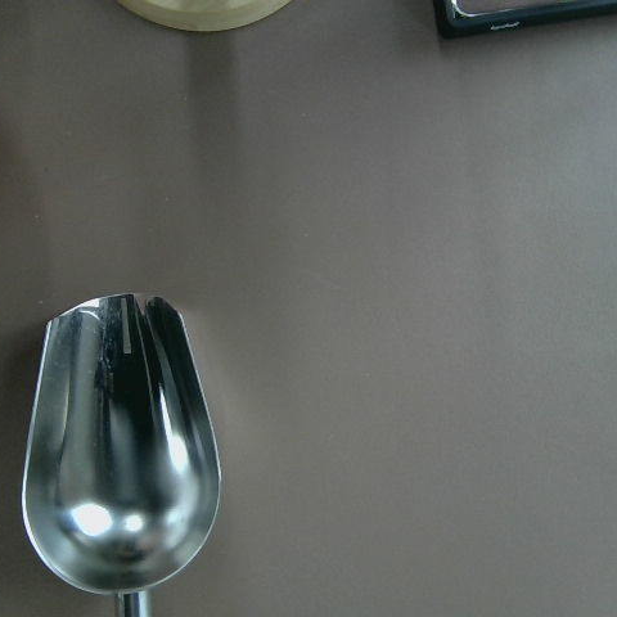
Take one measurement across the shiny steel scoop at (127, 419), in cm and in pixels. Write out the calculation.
Physical size ≈ 15.0 cm
Endpoints: (110, 593), (140, 296)
Apparent size = √((140 − 110)² + (593 − 296)²) = 299 px
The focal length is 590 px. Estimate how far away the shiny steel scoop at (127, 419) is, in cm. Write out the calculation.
Distance from the camera = focal length × physical size / apparent size = 590 × 15.0 / 299 = 29.6 cm
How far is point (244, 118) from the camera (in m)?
0.33
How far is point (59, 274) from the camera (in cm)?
32.7
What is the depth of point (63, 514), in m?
0.30
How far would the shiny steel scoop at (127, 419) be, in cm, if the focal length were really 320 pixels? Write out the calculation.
Distance from the camera = focal length × physical size / apparent size = 320 × 15.0 / 299 = 16.1 cm
